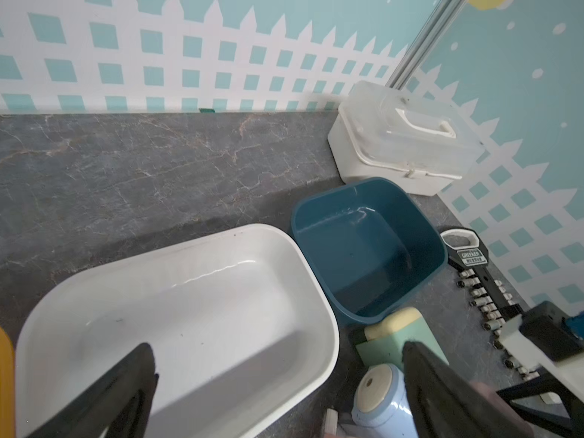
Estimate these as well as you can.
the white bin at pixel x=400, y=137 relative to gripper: right by 20.4 centimeters, up by 1.2 centimeters and forward by 35.8 centimeters
